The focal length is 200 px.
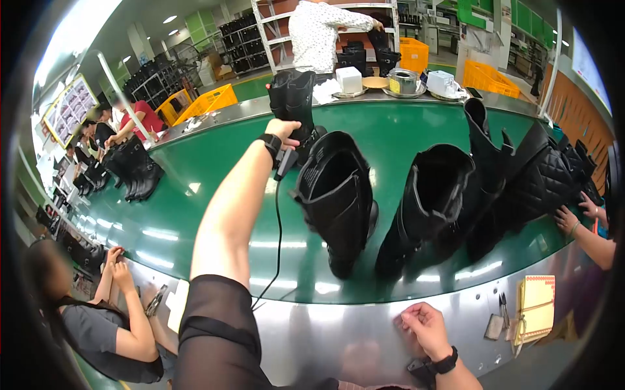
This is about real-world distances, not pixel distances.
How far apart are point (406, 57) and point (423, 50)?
260 mm

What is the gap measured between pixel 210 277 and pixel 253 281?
331 millimetres

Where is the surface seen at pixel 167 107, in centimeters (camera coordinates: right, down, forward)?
(-229.5, -128.3, 220.0)

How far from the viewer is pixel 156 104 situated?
2.463 metres

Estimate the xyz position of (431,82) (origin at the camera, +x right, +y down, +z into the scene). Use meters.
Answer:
(0.590, -0.568, 0.795)

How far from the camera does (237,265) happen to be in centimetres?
22.6

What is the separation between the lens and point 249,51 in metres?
3.758

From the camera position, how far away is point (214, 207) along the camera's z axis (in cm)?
24.3

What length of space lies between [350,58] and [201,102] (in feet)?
5.079

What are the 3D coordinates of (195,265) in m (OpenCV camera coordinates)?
(-0.149, 0.090, 0.199)

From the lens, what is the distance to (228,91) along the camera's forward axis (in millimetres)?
1504

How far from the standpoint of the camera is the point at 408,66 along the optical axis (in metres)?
2.005

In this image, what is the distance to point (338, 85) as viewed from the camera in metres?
0.912

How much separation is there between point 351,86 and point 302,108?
50.7 centimetres

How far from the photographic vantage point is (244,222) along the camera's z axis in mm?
266

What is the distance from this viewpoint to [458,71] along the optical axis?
160.7cm
